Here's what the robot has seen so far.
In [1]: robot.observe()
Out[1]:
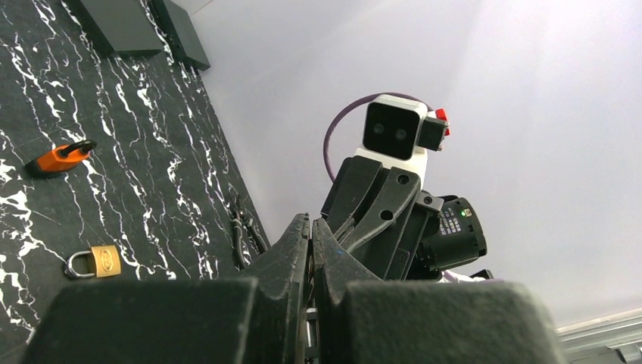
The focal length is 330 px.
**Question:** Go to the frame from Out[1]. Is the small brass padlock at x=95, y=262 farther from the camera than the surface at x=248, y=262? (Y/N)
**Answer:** N.

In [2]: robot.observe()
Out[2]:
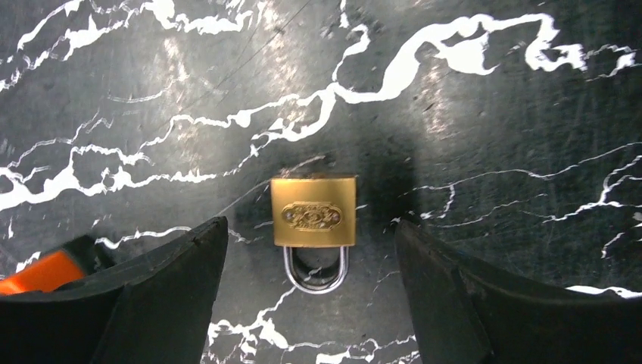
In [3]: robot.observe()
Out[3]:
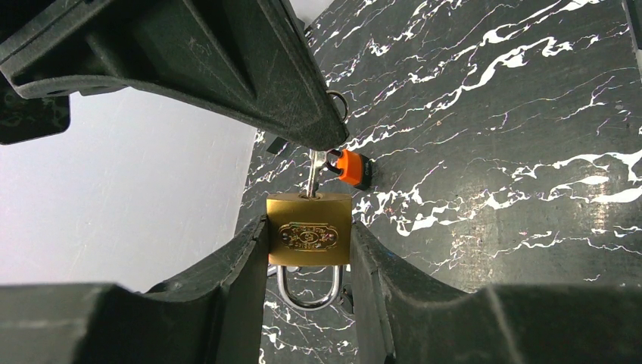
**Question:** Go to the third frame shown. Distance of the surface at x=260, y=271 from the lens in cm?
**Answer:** Somewhere near 11.0 centimetres.

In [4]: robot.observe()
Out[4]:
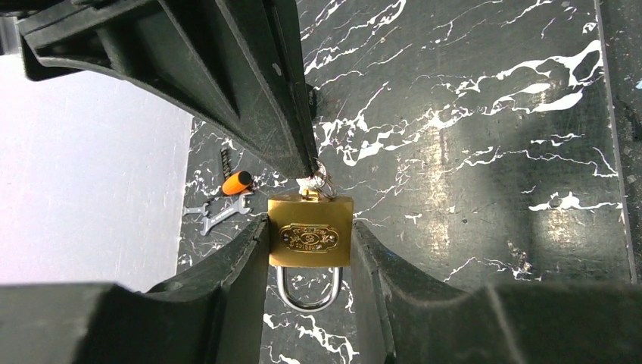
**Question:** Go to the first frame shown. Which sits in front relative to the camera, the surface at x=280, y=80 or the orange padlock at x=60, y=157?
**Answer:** The orange padlock at x=60, y=157 sits closer.

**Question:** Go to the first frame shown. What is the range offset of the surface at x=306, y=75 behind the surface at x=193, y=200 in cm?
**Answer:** Approximately 19.1 centimetres.

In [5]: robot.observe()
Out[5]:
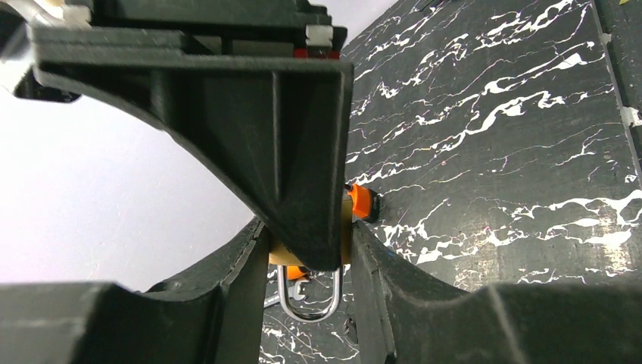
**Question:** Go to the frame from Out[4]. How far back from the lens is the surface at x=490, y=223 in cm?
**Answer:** 22.9 centimetres or so.

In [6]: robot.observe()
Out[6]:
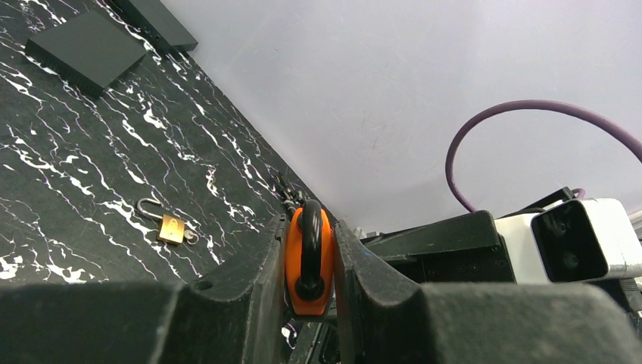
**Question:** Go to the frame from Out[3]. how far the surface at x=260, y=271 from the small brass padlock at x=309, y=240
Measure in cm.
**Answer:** Around 3.4 centimetres, point to point.

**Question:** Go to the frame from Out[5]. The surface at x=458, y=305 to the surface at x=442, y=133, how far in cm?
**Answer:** That's roughly 40.6 centimetres.

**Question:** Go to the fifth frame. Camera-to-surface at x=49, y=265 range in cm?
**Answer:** That's 56.7 centimetres.

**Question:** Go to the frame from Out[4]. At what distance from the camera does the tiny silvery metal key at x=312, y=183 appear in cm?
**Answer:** Approximately 13.8 centimetres.

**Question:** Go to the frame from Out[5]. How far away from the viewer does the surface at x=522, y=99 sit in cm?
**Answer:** About 33.9 centimetres from the camera.

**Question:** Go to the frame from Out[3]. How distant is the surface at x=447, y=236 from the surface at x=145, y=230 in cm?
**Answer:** Best guess: 58.3 centimetres.

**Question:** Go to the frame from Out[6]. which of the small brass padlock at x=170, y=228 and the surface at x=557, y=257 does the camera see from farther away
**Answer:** My answer is the small brass padlock at x=170, y=228.

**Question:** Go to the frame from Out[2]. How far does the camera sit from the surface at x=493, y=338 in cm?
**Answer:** Estimated at 6.6 centimetres.

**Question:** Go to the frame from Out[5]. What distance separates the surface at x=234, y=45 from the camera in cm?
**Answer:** Its depth is about 11.0 centimetres.

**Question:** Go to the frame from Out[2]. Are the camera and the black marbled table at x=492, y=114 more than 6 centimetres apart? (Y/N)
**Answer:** Y.

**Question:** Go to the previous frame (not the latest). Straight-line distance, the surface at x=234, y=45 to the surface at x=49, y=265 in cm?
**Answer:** About 66.1 centimetres apart.

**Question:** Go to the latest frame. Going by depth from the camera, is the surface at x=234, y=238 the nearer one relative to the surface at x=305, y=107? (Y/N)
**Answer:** Y.

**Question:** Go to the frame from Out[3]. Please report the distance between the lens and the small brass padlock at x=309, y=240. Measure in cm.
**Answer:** Its depth is about 13.9 centimetres.

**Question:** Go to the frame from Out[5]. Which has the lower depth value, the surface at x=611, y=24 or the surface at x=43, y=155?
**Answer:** The nearer one is the surface at x=611, y=24.

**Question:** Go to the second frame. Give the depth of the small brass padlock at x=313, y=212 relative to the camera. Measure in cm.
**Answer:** Somewhere near 14.0 centimetres.

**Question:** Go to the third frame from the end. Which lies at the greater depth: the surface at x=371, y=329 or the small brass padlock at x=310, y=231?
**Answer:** The small brass padlock at x=310, y=231 lies farther out.

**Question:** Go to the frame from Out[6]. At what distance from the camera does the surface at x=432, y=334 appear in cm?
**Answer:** It's 3.5 centimetres away.

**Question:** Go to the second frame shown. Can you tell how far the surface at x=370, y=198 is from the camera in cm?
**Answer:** The depth is 15.0 centimetres.

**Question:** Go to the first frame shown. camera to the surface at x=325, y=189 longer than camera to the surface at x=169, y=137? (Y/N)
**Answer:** Y.

